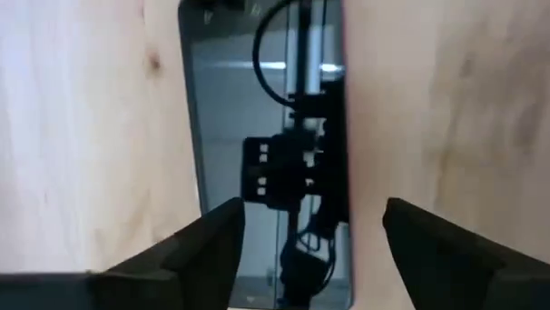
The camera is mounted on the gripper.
The distance separating the black phone seen at (x=268, y=129) from the fingertips is 4.8 cm.
